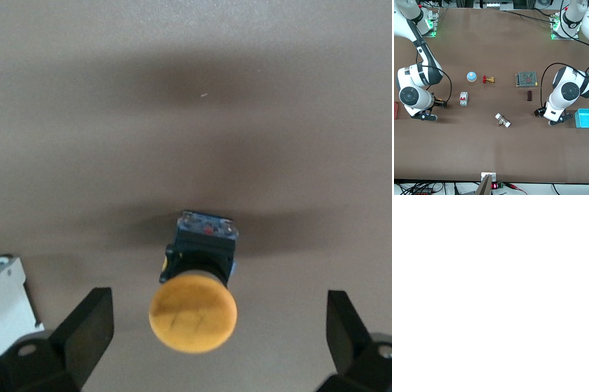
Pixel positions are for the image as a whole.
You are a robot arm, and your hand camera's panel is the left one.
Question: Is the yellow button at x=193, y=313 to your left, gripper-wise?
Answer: yes

